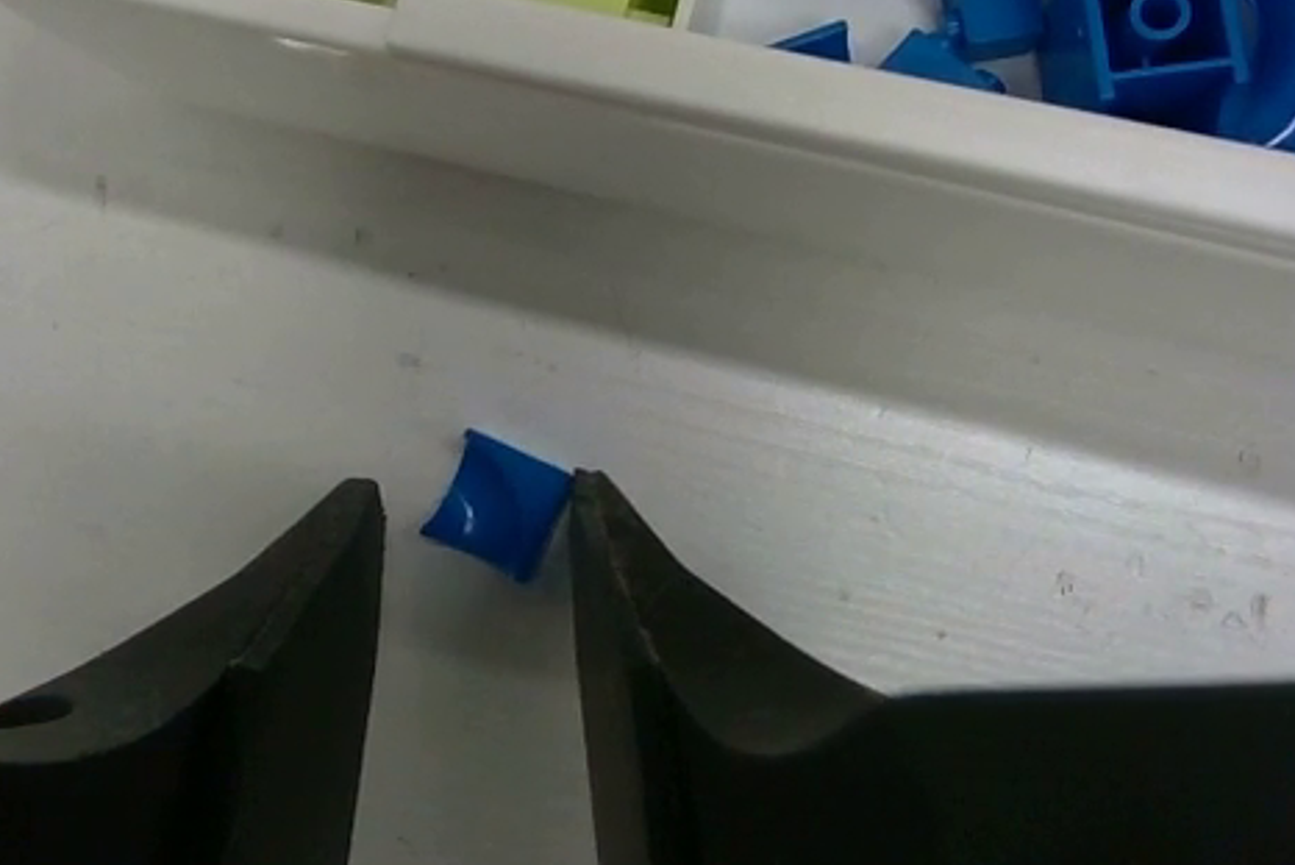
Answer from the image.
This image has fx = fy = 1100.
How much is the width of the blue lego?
0.6 in
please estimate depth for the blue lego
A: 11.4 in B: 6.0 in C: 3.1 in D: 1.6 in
B: 6.0 in
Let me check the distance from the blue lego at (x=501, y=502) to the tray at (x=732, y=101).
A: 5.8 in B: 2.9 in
B: 2.9 in
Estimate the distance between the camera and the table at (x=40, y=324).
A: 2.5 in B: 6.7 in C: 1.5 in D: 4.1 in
B: 6.7 in
